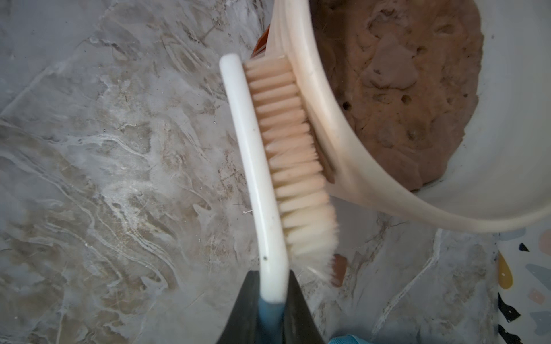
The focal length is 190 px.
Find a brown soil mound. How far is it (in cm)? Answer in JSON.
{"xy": [402, 89], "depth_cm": 15.0}
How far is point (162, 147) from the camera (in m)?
0.224
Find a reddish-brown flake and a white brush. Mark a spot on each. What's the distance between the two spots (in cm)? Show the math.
Reddish-brown flake: at (339, 269), depth ≈ 26.3 cm
White brush: at (253, 155), depth ≈ 7.0 cm
Gap across the image ≈ 16.5 cm
Depth gap = 26.3 − 7.0 = 19.3 cm
Straight-line distance = √(gap across the image² + depth gap²) = √(16.5² + 19.3²) = 25.4 cm
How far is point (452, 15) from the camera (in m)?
0.156
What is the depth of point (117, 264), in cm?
21.6
